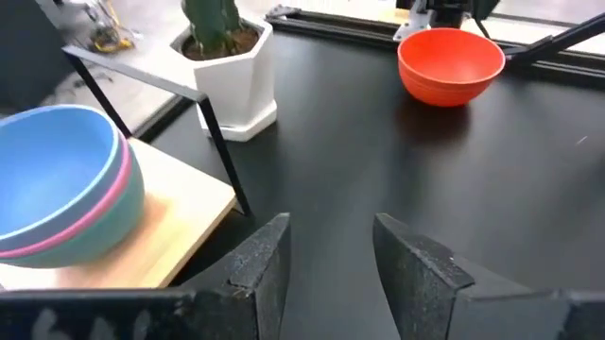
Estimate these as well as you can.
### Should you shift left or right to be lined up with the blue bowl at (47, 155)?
left

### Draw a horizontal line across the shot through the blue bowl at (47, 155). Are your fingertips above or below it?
below

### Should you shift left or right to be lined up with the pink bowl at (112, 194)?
left

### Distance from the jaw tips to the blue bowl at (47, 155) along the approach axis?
205 mm

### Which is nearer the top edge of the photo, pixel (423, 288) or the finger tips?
the finger tips

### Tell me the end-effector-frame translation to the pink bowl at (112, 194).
left 177 mm; down 51 mm; forward 144 mm

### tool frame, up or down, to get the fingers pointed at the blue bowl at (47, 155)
down

